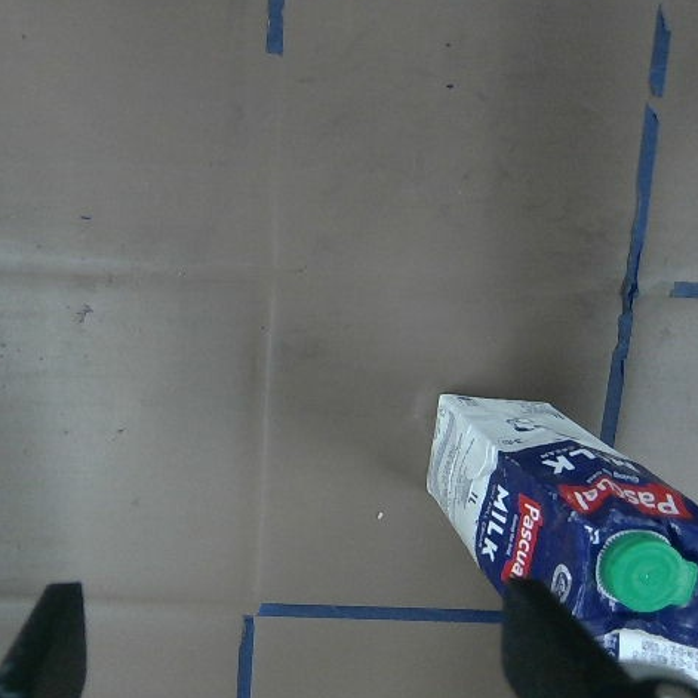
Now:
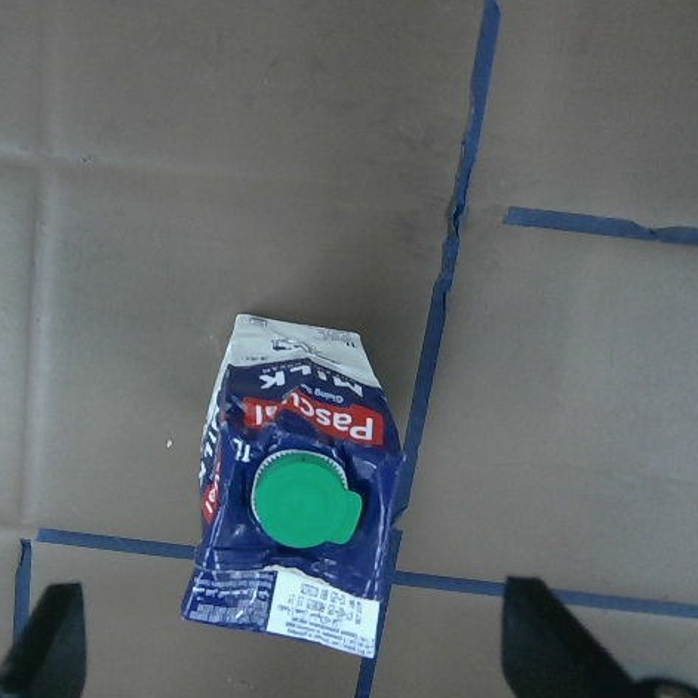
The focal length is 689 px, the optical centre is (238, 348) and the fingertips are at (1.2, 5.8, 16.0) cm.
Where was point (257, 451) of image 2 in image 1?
[604, 534]
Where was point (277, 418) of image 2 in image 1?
[611, 504]
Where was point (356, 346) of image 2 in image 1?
[562, 416]
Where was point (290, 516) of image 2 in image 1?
[640, 587]
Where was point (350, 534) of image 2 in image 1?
[690, 596]
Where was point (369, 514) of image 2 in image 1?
out of view
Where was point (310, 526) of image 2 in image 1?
[659, 594]
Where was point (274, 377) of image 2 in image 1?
[558, 461]
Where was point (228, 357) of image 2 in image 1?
[484, 442]
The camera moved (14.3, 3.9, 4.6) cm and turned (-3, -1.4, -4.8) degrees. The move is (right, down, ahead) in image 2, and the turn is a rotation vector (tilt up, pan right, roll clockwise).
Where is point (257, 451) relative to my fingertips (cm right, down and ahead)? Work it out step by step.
In image 1: (604, 534)
Lens distortion: small
With the camera's turn undone = (604, 534) rotated by (3, 1.4, 4.8) degrees = (605, 528)
Parallax in x = 605 - 257 = 348 px
Pixels from centre = 605 - 238 = 367 px
Depth = (focal length · move right - pixels from centre · move ahead) / parallax = (689 · 14.3 - 367 · 4.6) / 348 = (9852.7 - 1688.2) / 348 = 8164.5 / 348 = 23.5 cm
Right of the camera = (x - centre x) · depth / focal length = (257 - 238) · 23.5 / 689 = 0.6 cm
Down from the camera = (y - centre y) · depth / focal length = (451 - 348) · 23.5 / 689 = 3.5 cm
From the fingertips = (right, down, depth) - fingertips = (0.6, 3.5, 23.5) - (1.2, 5.8, 16.0) = (-0.6, -2.3, 7.5) cm
If I closed now, would that point be between the fingertips? no
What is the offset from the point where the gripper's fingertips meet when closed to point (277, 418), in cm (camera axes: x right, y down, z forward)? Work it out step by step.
In image 1: (611, 504)
Lens distortion: small
With the camera's turn undone = (611, 504) rotated by (3, 1.4, 4.8) degrees = (616, 500)
Parallax in x = 616 - 277 = 339 px
Pixels from centre = 616 - 238 = 378 px
Depth = (focal length · move right - pixels from centre · move ahead) / parallax = (689 · 14.3 - 378 · 4.6) / 339 = (9852.7 - 1738.8) / 339 = 8113.9 / 339 = 23.9 cm
Right of the camera = (x - centre x) · depth / focal length = (277 - 238) · 23.9 / 689 = 1.4 cm
Down from the camera = (y - centre y) · depth / focal length = (418 - 348) · 23.9 / 689 = 2.4 cm
From the fingertips = (right, down, depth) - fingertips = (1.4, 2.4, 23.9) - (1.2, 5.8, 16.0) = (0.2, -3.4, 7.9) cm
If I closed now, would that point be between the fingertips? no
